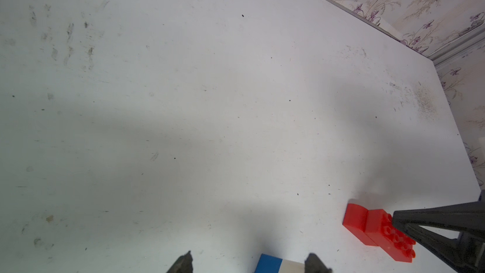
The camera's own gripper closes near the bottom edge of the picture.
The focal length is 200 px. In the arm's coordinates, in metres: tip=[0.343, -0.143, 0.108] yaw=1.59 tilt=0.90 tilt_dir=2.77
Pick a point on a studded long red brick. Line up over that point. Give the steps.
Studded long red brick: at (393, 238)
Where the gripper would land: (202, 247)
Gap right in the picture ≈ 0.216 m
Gap up in the picture ≈ 0.003 m
Picture right, in the arm's axes = (cos(yaw), sin(yaw)) = (cos(1.59), sin(1.59)) = (-0.019, 1.000)
Picture up, in the arm's axes = (-sin(yaw), cos(yaw)) = (-1.000, -0.019)
Move = gap right × picture right + gap up × picture up = 0.216 × (-0.019, 1.000) + 0.003 × (-1.000, -0.019) = (-0.007, 0.216) m
Goal = tip + move = (0.343, -0.143) + (-0.007, 0.216) = (0.336, 0.073) m
Distance to move = √((-0.007)² + 0.216²) = 0.216 m
Lined up before the move (within 0.02 m)? 0.216 ≥ 0.02, so no
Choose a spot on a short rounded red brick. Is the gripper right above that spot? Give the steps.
Short rounded red brick: at (354, 223)
Where the gripper would land: (202, 247)
Gap right in the picture ≈ 0.195 m
Gap up in the picture ≈ 0.020 m
Picture right, in the arm's axes = (cos(yaw), sin(yaw)) = (cos(1.59), sin(1.59)) = (-0.019, 1.000)
Picture up, in the arm's axes = (-sin(yaw), cos(yaw)) = (-1.000, -0.019)
Move = gap right × picture right + gap up × picture up = 0.195 × (-0.019, 1.000) + 0.020 × (-1.000, -0.019) = (-0.024, 0.195) m
Goal = tip + move = (0.343, -0.143) + (-0.024, 0.195) = (0.319, 0.052) m
Distance to move = √((-0.024)² + 0.195²) = 0.196 m
Lined up (within 0.02 m)? 0.196 ≥ 0.02, so no
